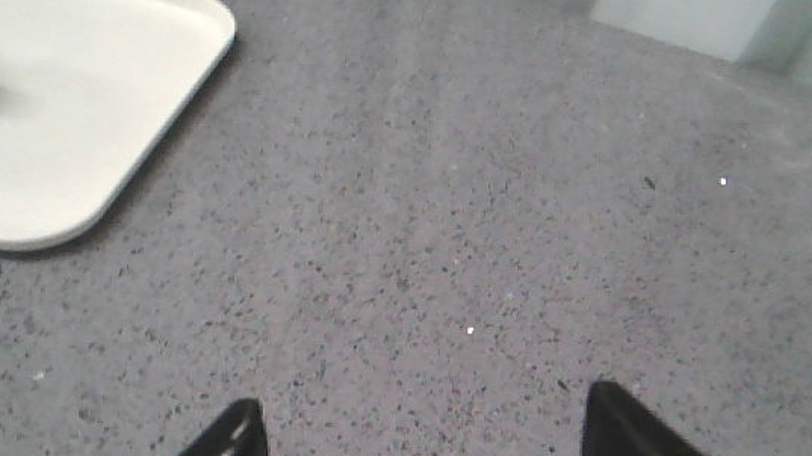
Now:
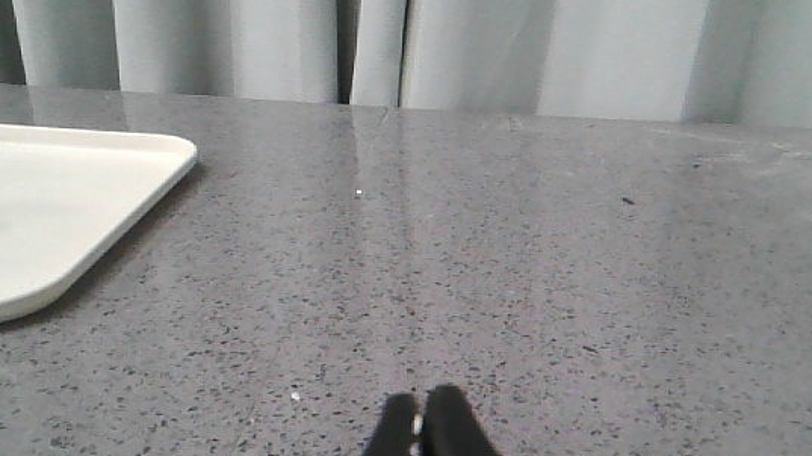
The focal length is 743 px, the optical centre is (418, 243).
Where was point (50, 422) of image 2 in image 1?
[79, 388]
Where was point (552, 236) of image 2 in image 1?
[566, 221]
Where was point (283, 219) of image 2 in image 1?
[311, 144]
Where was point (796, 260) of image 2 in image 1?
[781, 302]
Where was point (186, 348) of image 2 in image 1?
[204, 314]
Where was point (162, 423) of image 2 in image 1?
[176, 409]
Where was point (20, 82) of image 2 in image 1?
out of view
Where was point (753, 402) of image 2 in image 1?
out of view
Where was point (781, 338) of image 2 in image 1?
[734, 404]
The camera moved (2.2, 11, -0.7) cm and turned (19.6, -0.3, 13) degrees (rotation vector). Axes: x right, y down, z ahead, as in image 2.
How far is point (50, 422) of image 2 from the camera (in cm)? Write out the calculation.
Match in image 1: (79, 388)
Lens distortion: small
Corrected for the turn = (79, 388) rotated by (-19.6, 0.3, -13) degrees = (109, 770)
Shift in y = 770 - 422 = 348 px
Pixels from centre = 770 - 243 = 527 px
Depth = (focal length * move down - pixels from centre * move ahead) / shift = (743 * 11 - 527 * (-0.7)) / 348 = (8173 - (-368.9)) / 348 = 8541.9 / 348 = 24.5 cm
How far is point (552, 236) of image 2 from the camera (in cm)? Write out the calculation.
Match in image 1: (566, 221)
Lens distortion: small
Corrected for the turn = (566, 221) rotated by (-19.6, 0.3, -13) degrees = (597, 445)
Shift in y = 445 - 236 = 209 px
Pixels from centre = 445 - 243 = 202 px
Depth = (focal length * move down - pixels from centre * move ahead) / shift = (743 * 11 - 202 * (-0.7)) / 209 = (8173 - (-141.4)) / 209 = 8314.4 / 209 = 39.8 cm
